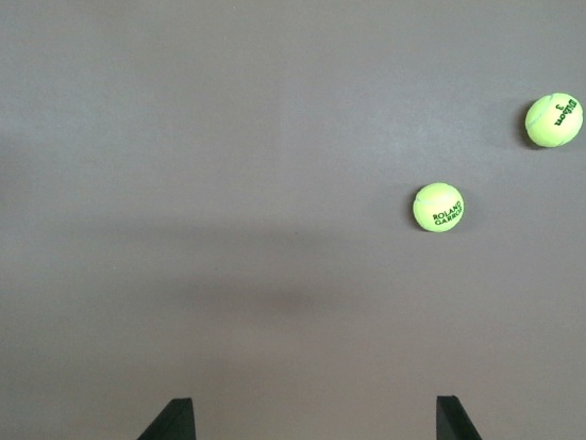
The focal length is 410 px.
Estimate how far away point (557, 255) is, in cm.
61.8
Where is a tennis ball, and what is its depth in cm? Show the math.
Position in the image: (554, 119)
Opposite edges: (554, 94), (554, 146)
Size in the image = 146 − 94 = 52 px
Physical size ≈ 6.6 cm
Depth = focal length × physical size / size in the image = 410 × 6.6 / 52 = 52.0 cm
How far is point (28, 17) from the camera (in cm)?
57.5
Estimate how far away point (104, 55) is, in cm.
58.2
